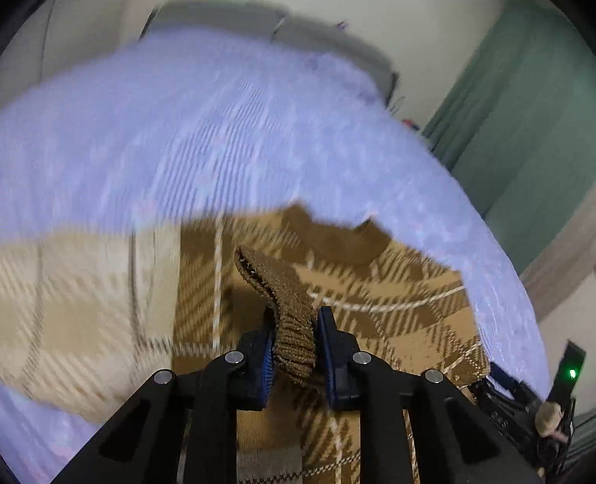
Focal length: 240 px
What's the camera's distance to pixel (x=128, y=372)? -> ~10.0cm
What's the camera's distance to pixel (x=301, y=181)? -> ~28.6cm
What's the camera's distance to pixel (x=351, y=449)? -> ~12.4cm
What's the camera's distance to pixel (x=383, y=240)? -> ~26.9cm
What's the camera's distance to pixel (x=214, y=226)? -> ~18.8cm
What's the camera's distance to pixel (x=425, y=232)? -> ~34.6cm
